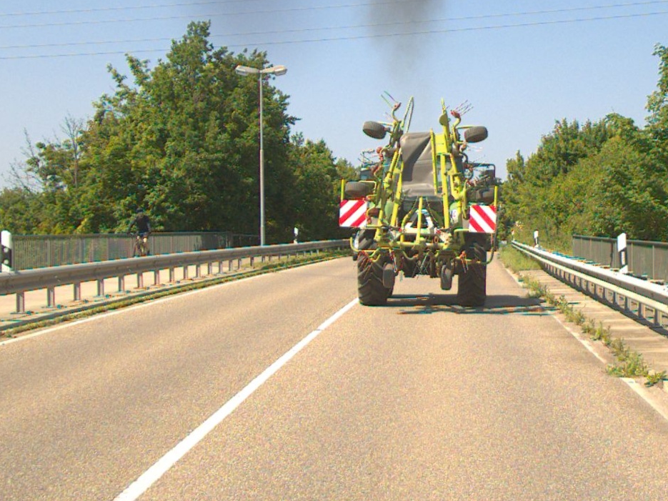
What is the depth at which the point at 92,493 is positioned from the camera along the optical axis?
271 inches

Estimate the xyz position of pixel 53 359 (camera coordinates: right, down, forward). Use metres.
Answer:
(-3.09, 1.15, 13.25)

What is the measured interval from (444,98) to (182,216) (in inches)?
1206

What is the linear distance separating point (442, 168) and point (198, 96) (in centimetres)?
3599

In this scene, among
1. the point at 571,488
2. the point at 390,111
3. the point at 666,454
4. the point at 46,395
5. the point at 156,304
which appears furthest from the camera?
the point at 156,304

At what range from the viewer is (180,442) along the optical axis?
825 cm

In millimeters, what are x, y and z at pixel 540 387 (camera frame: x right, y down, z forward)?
(1942, 1227, 10786)

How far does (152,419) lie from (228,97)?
147 feet

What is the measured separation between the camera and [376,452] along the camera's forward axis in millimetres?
7824

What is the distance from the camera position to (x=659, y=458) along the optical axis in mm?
7432

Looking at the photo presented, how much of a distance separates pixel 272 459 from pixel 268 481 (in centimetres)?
60

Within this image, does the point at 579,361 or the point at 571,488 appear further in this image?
the point at 579,361

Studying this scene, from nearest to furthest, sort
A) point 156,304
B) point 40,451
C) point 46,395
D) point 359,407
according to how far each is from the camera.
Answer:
1. point 40,451
2. point 359,407
3. point 46,395
4. point 156,304

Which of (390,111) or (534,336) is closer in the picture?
(534,336)

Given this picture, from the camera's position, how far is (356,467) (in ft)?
24.3

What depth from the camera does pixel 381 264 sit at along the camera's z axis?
20.0 meters

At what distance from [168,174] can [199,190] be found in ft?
9.82

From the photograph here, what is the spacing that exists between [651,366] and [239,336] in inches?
239

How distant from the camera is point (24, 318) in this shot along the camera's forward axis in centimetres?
1800

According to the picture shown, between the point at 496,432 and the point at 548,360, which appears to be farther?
the point at 548,360

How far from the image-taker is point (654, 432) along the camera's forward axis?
842cm

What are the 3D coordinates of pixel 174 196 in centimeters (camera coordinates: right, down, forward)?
(-650, -209, 4822)

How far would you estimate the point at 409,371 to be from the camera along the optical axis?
1192 cm
